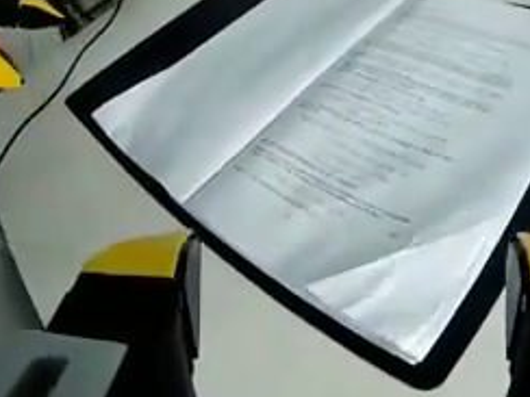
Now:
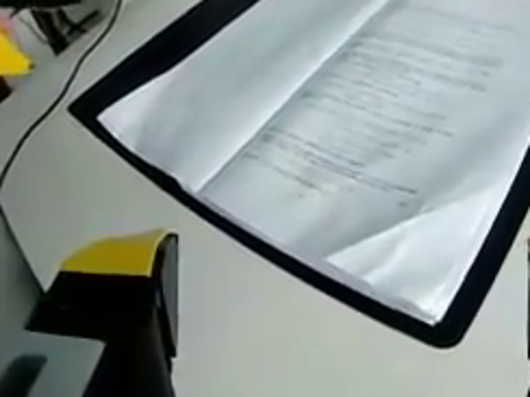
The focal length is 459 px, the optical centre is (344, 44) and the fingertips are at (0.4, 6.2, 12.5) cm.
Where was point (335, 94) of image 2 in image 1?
[333, 107]
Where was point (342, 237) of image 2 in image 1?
[327, 264]
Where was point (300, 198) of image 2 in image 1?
[287, 218]
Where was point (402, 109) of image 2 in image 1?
[403, 128]
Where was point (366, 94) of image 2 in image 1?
[365, 109]
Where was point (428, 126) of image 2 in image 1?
[428, 149]
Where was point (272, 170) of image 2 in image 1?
[260, 185]
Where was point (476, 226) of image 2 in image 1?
[470, 263]
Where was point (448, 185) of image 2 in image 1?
[443, 216]
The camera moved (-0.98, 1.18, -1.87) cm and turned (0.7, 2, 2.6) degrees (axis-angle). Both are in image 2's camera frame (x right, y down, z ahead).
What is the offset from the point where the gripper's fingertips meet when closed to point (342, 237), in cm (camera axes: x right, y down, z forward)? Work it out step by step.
Same point in image 1: (327, 264)
Lens distortion: too large to triangulate
Estimated depth ≈ 23.9 cm
Right of the camera ≈ -0.1 cm
Down from the camera ≈ 10.7 cm
Offset = (right, down, depth) − fingertips = (-0.1, 10.7, 23.9) − (0.4, 6.2, 12.5) = (-0.5, 4.5, 11.4) cm
Would the fingertips close on that exact spot? no
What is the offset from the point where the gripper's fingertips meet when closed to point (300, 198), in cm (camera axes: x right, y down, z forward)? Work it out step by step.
Same point in image 1: (287, 218)
Lens distortion: too large to triangulate
Estimated depth ≈ 27.1 cm
Right of the camera ≈ -2.7 cm
Down from the camera ≈ 9.5 cm
Offset = (right, down, depth) − fingertips = (-2.7, 9.5, 27.1) − (0.4, 6.2, 12.5) = (-3.1, 3.3, 14.6) cm
Would the fingertips close on that exact spot? no
